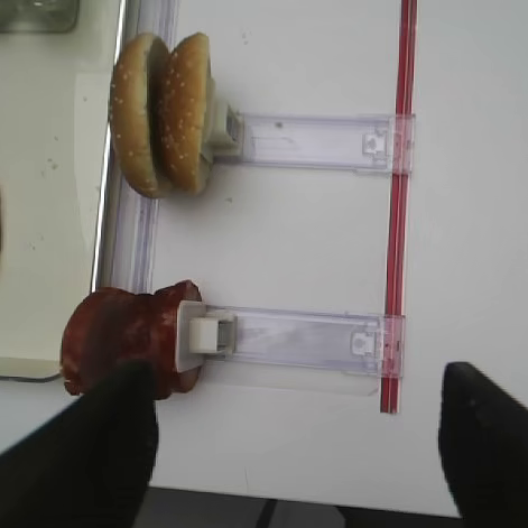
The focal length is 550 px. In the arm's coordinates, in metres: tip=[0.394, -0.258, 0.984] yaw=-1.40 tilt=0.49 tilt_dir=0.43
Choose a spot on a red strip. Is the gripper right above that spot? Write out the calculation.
Red strip: at (406, 55)
Where the gripper would land: (344, 339)
Gap right in the picture ≈ 0.041 m
Gap up in the picture ≈ 0.186 m
Picture right, in the arm's axes = (cos(yaw), sin(yaw)) = (cos(-1.40), sin(-1.40)) = (0.170, -0.985)
Picture up, in the arm's axes = (-sin(yaw), cos(yaw)) = (0.985, 0.170)
Move = gap right × picture right + gap up × picture up = 0.041 × (0.170, -0.985) + 0.186 × (0.985, 0.170) = (0.190, -0.009) m
Goal = tip + move = (0.394, -0.258) + (0.190, -0.009) = (0.584, -0.267) m
Length of the move = √(0.190² + (-0.009)²) = 0.190 m
Lined up (within 0.02 m)? 0.190 ≥ 0.02, so no
